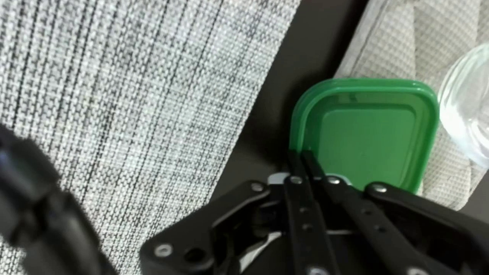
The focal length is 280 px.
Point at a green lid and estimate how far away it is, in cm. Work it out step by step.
Location: (366, 133)
Edges: (290, 127), (434, 138)
Size in pixels = √((434 - 290)² + (138 - 127)²) = 144 px
Physical size ≈ 8.7 cm
Distance from the camera = focal length × physical size / size in pixels = 280 × 8.7 / 144 = 16.9 cm
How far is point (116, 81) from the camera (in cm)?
12.4
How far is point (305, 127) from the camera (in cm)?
15.7
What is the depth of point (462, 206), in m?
0.25
